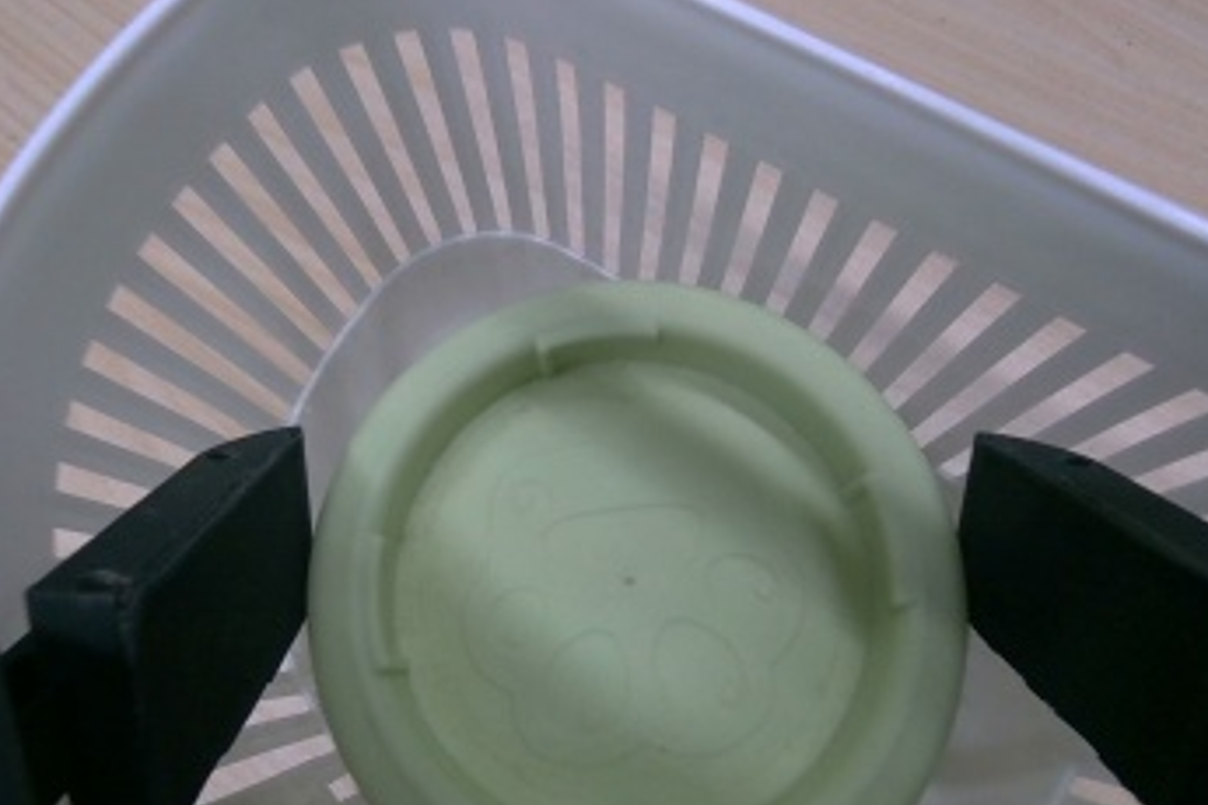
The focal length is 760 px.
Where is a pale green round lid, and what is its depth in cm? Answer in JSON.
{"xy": [635, 596], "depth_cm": 8.0}
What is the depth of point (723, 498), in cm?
8.3
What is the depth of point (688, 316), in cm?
8.7
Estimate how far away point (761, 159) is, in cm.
9.9
